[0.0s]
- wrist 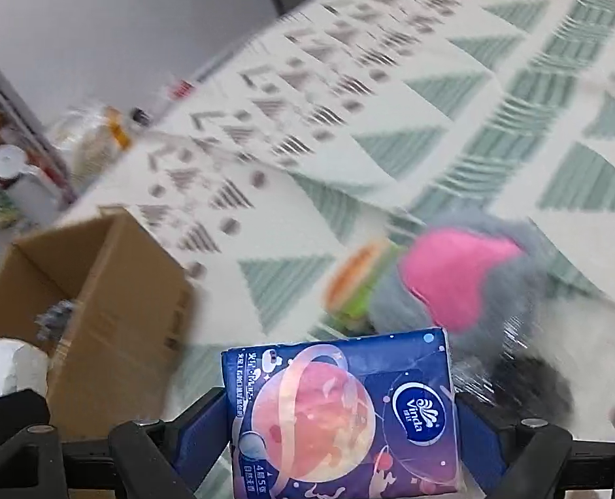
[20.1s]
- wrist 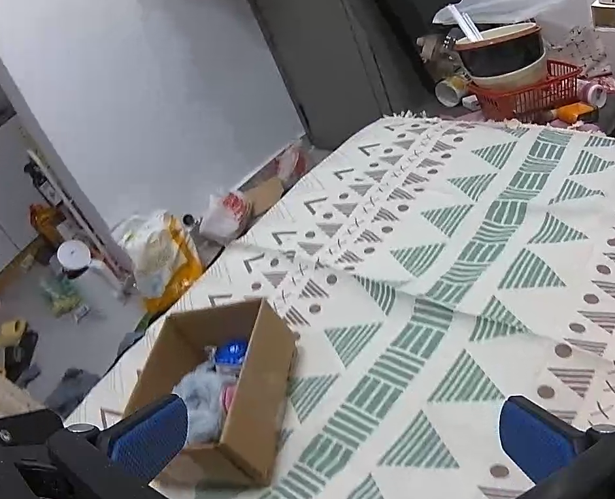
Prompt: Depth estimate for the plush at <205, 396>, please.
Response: 0.466 m

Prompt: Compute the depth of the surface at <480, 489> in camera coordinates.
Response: 0.367 m

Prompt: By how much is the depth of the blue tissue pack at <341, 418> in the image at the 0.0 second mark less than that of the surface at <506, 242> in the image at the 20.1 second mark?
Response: 0.459 m

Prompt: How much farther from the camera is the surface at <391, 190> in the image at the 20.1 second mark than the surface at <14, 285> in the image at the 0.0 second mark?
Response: 0.405 m

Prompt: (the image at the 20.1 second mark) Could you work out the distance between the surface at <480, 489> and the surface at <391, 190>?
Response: 0.502 m

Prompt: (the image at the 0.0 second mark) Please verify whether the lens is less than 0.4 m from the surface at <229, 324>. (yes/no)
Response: yes

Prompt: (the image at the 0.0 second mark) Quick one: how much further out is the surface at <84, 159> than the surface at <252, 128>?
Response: 0.705 m

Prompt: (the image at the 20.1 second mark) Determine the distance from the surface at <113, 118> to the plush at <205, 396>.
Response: 1.291 m

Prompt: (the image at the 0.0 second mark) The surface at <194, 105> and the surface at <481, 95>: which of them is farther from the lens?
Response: the surface at <194, 105>

